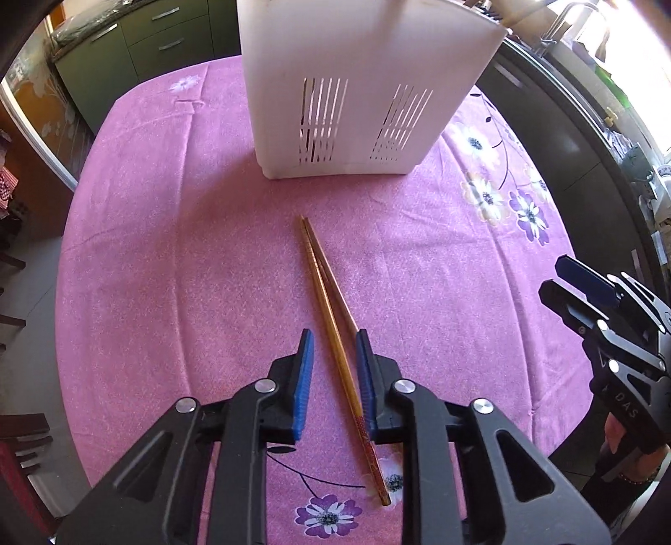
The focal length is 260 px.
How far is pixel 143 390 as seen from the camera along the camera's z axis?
133mm

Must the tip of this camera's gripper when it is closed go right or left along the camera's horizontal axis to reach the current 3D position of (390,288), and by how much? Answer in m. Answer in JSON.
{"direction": "right", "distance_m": 0.041}

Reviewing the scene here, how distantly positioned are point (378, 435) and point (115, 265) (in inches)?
8.56

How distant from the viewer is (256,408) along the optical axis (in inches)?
2.61

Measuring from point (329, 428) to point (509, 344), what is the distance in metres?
0.164

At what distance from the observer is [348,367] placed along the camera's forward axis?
6.24 inches

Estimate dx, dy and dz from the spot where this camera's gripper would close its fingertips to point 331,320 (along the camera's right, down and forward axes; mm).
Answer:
(-1, -5, 35)

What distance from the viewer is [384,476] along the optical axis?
13.9 cm

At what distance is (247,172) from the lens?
19.3cm

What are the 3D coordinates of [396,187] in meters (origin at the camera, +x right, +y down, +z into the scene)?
(0.054, -0.075, 0.208)

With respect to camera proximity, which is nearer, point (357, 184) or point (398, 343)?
point (398, 343)

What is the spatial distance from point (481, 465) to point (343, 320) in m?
0.129

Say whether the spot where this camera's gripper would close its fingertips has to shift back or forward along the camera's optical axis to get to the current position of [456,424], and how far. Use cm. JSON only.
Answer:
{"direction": "back", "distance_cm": 6.8}

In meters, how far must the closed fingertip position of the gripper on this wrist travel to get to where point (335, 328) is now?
0.034

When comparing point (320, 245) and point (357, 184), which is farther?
point (357, 184)

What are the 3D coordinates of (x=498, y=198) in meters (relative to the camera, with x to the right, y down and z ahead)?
(0.177, -0.081, 0.227)

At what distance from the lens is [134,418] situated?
0.407ft

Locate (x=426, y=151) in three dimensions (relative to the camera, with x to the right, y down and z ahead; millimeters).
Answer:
(75, -99, 181)

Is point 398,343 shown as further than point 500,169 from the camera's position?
No

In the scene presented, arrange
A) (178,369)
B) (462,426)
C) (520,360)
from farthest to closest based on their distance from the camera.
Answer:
1. (520,360)
2. (178,369)
3. (462,426)

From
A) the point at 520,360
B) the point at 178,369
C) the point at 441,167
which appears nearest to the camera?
the point at 178,369

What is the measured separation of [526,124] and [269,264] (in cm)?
71.4

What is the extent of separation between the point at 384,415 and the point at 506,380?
0.578ft

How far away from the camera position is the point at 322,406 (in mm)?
151

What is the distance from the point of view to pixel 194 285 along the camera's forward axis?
6.33 inches

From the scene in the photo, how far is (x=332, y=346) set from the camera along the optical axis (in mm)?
162
